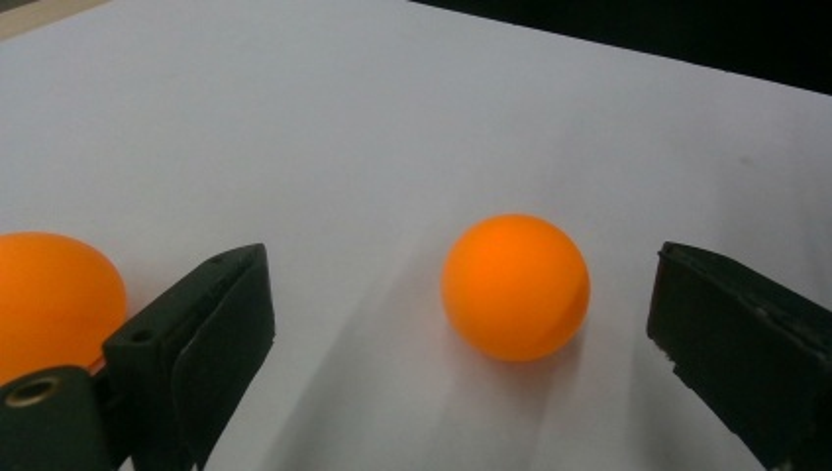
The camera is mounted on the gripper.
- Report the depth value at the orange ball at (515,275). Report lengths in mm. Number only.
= 102
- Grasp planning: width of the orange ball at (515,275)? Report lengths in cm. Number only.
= 3.8
